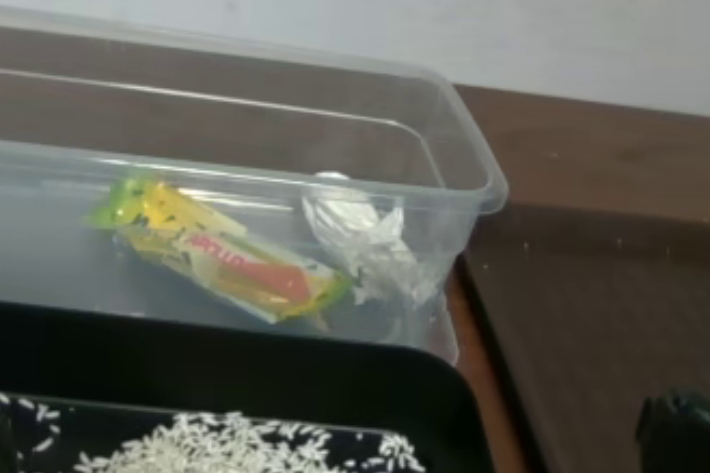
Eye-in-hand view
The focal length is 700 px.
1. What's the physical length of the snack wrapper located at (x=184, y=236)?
4.0 in
